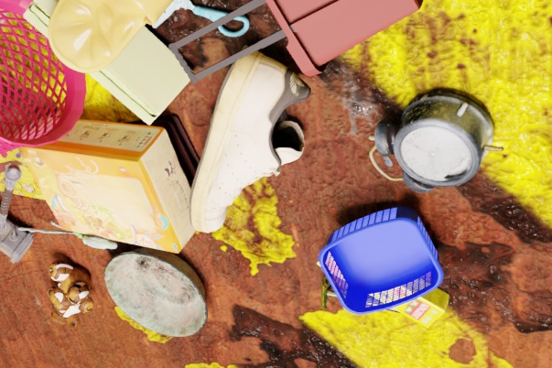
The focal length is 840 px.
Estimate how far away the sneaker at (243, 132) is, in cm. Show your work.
Edges: (260, 53), (208, 233)
Actual span parallel to the image plane: about 20.5 cm
Span in the image = sqrt((260 - 208)^2 + (233 - 53)^2) = 187 px
Distance from the camera = focal length * actual span / span in the image = 840 * 20.5 / 187 = 92.1 cm
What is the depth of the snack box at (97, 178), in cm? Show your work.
Edges: (23, 157), (191, 189)
Actual span parallel to the image plane: about 20.8 cm
Span in the image = sqrt((191 - 23)^2 + (189 - 157)^2) = 171 px
Distance from the camera = focal length * actual span / span in the image = 840 * 20.8 / 171 = 102.2 cm
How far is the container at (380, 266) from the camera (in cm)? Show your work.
Edges: (330, 286), (429, 237)
Actual span parallel to the image plane: about 12.1 cm
Span in the image = sqrt((429 - 330)^2 + (286 - 237)^2) = 110 px
Distance from the camera = focal length * actual span / span in the image = 840 * 12.1 / 110 = 92.4 cm
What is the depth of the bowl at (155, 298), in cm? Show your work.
Edges: (107, 291), (205, 291)
Actual span parallel to the image plane: about 13.5 cm
Span in the image = 205 - 107 = 98 px
Distance from the camera = focal length * actual span / span in the image = 840 * 13.5 / 98 = 115.7 cm
